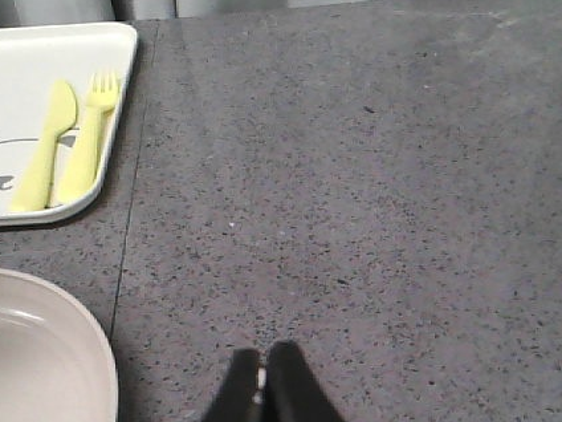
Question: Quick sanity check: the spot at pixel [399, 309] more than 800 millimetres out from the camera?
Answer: No

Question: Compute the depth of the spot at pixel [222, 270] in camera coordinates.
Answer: 37.0 centimetres

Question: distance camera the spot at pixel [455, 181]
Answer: 42.0 centimetres

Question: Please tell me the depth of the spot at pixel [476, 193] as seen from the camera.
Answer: 41.0 centimetres

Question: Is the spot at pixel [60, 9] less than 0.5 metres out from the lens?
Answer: No

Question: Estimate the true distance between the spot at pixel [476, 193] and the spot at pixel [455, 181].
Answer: 1.6 centimetres

